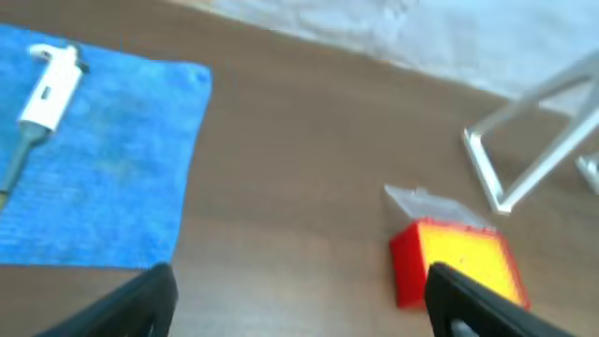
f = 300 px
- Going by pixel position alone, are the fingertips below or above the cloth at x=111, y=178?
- below
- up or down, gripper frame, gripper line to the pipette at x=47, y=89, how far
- 0.4 centimetres up
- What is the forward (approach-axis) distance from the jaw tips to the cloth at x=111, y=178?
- approximately 20.2 centimetres
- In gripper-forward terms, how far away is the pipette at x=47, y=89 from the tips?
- approximately 25.4 centimetres
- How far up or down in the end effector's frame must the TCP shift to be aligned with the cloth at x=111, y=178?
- 7.9 centimetres down
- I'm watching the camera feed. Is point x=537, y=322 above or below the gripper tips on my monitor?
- below
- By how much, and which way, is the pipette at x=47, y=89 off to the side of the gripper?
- 29.3 centimetres to the left
